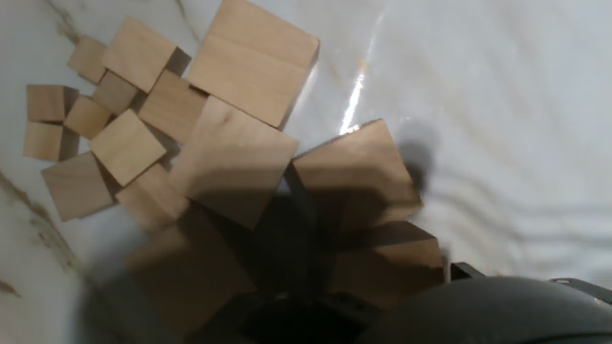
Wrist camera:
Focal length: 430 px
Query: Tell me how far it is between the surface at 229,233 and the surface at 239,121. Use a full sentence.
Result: Taking depth into account, the surface at 229,233 and the surface at 239,121 are 5.7 centimetres apart.
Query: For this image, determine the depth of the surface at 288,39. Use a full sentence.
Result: The estimated depth of the surface at 288,39 from the camera is 20.6 centimetres.
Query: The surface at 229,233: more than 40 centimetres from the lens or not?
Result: No.
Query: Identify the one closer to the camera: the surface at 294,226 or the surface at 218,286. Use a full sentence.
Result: When the surface at 294,226 and the surface at 218,286 are compared by distance to the camera, the closer is the surface at 218,286.
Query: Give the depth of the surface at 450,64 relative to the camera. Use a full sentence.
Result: The distance between the lens and the surface at 450,64 is 25.7 centimetres.
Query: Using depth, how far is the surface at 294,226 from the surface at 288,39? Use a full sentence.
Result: A string stretched from the surface at 294,226 to the surface at 288,39 would measure 10.9 centimetres.
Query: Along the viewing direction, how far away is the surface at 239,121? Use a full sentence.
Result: From where the picture was taken, the surface at 239,121 is about 20.8 centimetres away.
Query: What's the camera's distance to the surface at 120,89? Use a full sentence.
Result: As far as I can tell, the surface at 120,89 is 23.2 centimetres from the camera.
